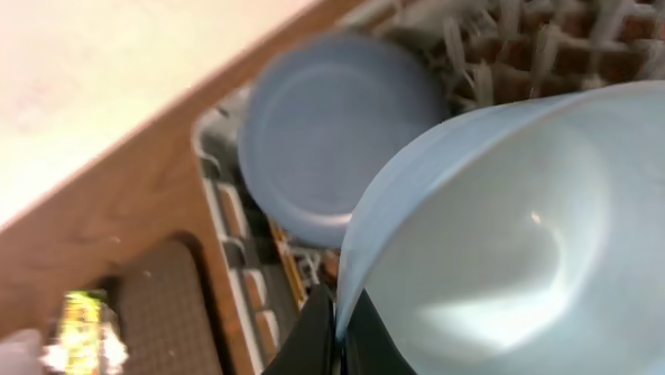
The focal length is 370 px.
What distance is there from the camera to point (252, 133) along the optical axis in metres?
0.319

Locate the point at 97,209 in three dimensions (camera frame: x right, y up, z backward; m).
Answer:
(-0.380, -0.035, -0.582)

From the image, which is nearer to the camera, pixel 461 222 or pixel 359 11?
pixel 461 222

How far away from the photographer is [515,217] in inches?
5.19

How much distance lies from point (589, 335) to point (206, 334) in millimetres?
413

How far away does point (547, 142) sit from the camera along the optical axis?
0.121m

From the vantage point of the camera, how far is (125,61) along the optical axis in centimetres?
45.7

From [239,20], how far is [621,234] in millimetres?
466

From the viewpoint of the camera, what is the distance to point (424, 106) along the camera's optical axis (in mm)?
281

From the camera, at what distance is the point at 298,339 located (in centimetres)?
6.8

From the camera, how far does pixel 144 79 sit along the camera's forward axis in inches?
19.38

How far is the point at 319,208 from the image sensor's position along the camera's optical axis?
306 mm

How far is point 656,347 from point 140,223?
0.566 meters

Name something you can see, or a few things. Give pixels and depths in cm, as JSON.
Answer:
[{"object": "small light-blue bowl", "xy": [514, 238], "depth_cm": 13.4}]

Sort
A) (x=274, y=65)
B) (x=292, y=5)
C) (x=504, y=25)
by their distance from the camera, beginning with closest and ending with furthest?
(x=274, y=65) < (x=504, y=25) < (x=292, y=5)

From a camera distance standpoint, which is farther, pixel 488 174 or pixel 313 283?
pixel 313 283

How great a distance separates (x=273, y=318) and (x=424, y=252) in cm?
25.3

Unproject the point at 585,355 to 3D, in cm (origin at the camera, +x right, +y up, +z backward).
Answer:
(9.7, -6.4, -13.9)
